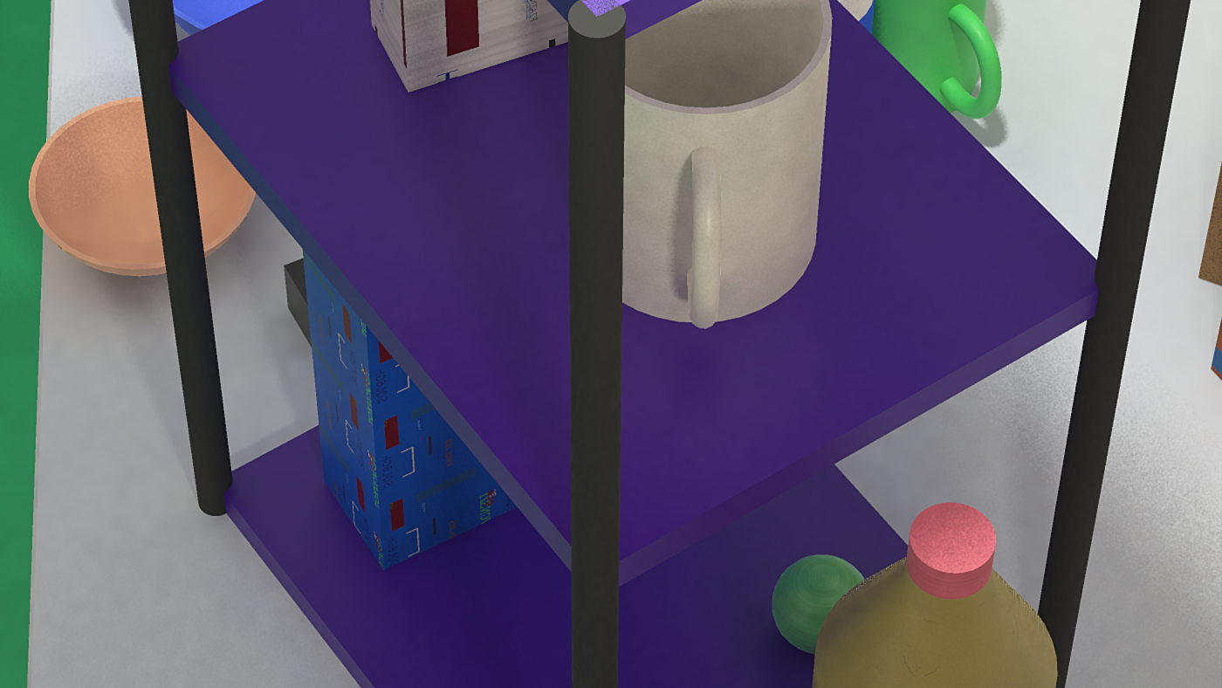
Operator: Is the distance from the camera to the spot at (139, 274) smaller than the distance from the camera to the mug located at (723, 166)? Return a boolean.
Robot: false
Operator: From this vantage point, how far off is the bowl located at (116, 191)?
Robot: 5.9 feet
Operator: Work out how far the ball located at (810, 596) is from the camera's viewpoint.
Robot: 5.2 feet
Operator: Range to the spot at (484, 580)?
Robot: 5.4 feet
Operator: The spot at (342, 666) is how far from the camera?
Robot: 5.4 feet
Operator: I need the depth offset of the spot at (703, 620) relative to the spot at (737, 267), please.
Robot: 0.9 feet
